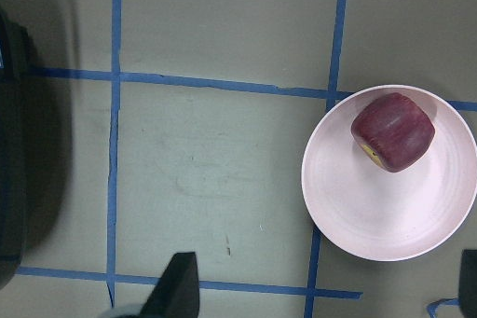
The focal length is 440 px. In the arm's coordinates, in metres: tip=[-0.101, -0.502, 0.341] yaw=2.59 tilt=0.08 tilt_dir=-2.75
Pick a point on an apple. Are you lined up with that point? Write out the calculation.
Apple: at (391, 130)
Going straight down, the gripper lands at: (299, 149)
Gap right in the image: about 0.087 m
Gap up in the image: about 0.027 m
Image right, in the arm's axes = (cos(yaw), sin(yaw)) = (cos(2.59), sin(2.59)) = (-0.852, 0.524)
Image up, in the arm's axes = (-sin(yaw), cos(yaw)) = (-0.524, -0.852)
Move = gap right * image right + gap up * image up = 0.087 * (-0.852, 0.524) + 0.027 * (-0.524, -0.852) = (-0.088, 0.023) m
Target = tip + move = (-0.101, -0.502) + (-0.088, 0.023) = (-0.189, -0.479) m
Distance to move = sqrt((-0.088)^2 + 0.023^2) = 0.091 m
Lined up (within 0.02 m)? 0.091 >= 0.02, so no
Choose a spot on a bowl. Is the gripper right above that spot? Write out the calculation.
Bowl: at (380, 214)
Going straight down, the gripper lands at: (299, 149)
Gap right in the image: about 0.093 m
Gap up in the image: about -0.079 m
Image right, in the arm's axes = (cos(yaw), sin(yaw)) = (cos(2.59), sin(2.59)) = (-0.852, 0.524)
Image up, in the arm's axes = (-sin(yaw), cos(yaw)) = (-0.524, -0.852)
Move = gap right * image right + gap up * image up = 0.093 * (-0.852, 0.524) + (-0.079) * (-0.524, -0.852) = (-0.038, 0.116) m
Target = tip + move = (-0.101, -0.502) + (-0.038, 0.116) = (-0.139, -0.386) m
Distance to move = sqrt((-0.038)^2 + 0.116^2) = 0.122 m
Lined up (within 0.02 m)? 0.122 >= 0.02, so no
